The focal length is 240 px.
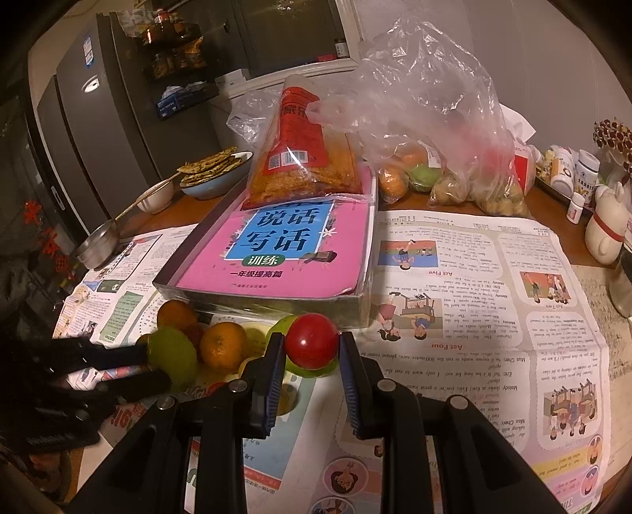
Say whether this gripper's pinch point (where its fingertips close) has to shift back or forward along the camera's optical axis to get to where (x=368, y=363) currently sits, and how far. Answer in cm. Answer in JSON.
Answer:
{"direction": "back", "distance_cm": 3.9}

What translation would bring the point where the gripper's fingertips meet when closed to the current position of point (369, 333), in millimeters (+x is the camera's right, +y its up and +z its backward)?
(42, -8, -51)

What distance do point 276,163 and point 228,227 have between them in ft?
0.375

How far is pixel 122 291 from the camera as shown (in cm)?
29.4

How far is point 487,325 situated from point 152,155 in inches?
46.05

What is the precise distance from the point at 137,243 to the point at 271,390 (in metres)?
0.498

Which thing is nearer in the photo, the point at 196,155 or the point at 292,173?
the point at 292,173

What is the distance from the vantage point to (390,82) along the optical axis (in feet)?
0.716

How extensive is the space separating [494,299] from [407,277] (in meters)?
0.087

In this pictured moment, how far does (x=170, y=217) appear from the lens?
1.494ft

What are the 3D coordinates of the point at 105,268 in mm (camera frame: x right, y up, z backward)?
(-446, 17, -376)

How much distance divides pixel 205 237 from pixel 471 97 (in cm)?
37.0

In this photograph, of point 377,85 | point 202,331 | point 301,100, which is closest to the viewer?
point 202,331

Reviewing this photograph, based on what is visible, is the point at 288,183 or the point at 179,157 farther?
the point at 179,157

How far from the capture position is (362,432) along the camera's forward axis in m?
0.063

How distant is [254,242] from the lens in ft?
0.933

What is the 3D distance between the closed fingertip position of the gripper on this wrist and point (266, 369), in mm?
48

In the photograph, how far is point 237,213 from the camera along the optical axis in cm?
34.8

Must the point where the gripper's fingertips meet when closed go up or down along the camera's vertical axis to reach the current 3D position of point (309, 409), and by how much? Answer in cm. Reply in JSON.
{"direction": "down", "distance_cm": 5.4}

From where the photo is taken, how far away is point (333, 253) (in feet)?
0.787

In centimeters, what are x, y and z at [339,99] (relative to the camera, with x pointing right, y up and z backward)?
(3.7, 25.4, -28.0)

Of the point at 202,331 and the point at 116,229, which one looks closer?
the point at 202,331

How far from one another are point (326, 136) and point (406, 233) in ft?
0.643

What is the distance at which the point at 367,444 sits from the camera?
122 mm

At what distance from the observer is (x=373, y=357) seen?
16.2 cm

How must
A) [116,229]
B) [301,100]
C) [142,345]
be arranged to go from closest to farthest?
[142,345], [301,100], [116,229]

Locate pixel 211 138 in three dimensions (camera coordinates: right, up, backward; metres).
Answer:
(-0.592, 0.797, -1.151)
